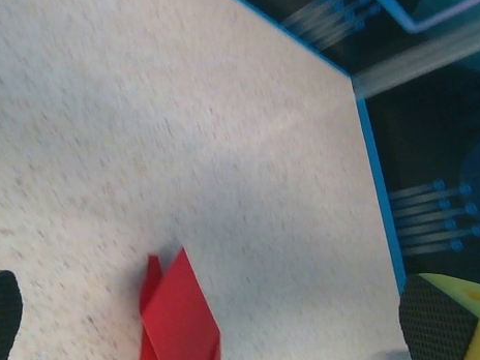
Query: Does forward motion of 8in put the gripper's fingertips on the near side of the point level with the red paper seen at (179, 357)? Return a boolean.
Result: false
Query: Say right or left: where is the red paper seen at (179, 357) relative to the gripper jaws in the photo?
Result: left
